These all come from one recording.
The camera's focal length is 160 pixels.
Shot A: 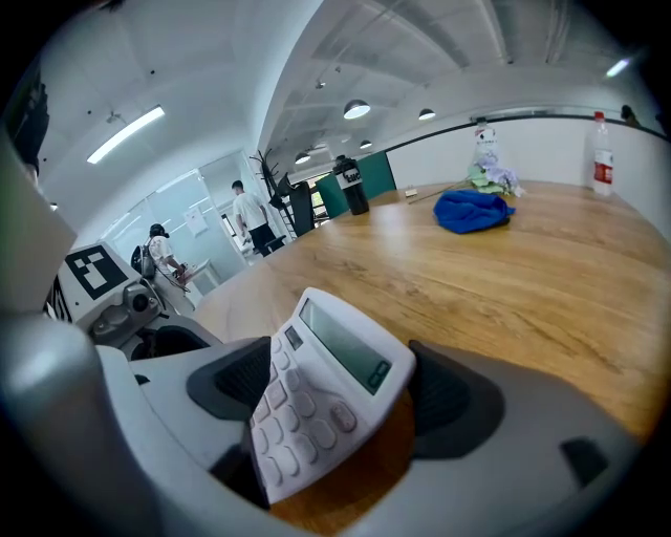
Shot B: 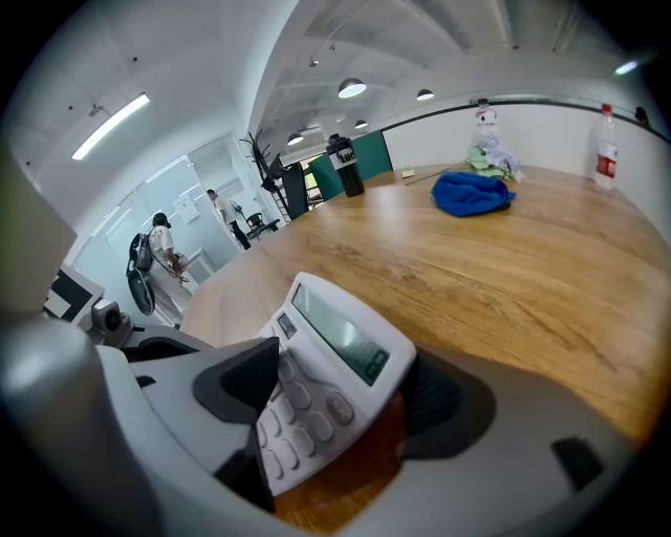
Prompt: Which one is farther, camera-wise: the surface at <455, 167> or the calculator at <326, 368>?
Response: The surface at <455, 167>.

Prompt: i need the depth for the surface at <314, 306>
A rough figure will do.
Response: 11 centimeters.

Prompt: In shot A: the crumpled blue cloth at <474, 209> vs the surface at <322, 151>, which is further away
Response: The surface at <322, 151>.

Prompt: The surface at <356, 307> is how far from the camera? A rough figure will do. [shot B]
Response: 9 centimeters.

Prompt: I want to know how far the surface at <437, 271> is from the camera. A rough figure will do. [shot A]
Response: 17 centimeters.

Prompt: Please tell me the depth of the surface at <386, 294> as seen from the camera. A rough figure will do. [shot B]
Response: 15 centimeters.

